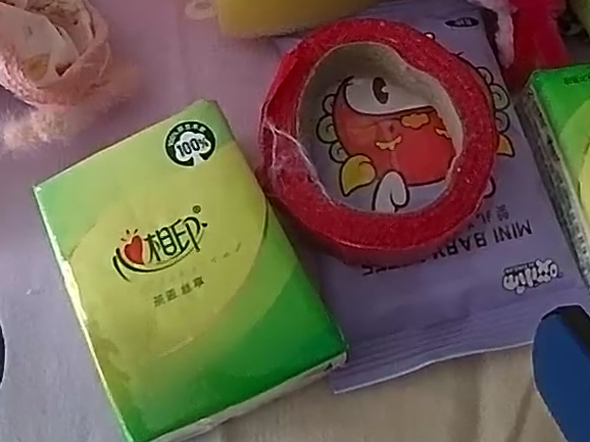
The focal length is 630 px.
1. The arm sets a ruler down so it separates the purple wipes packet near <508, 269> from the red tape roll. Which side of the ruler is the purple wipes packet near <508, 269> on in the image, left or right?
right
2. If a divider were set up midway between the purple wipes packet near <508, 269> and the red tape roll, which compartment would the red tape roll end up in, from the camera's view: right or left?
left
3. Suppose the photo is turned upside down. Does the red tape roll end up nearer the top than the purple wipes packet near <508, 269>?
no
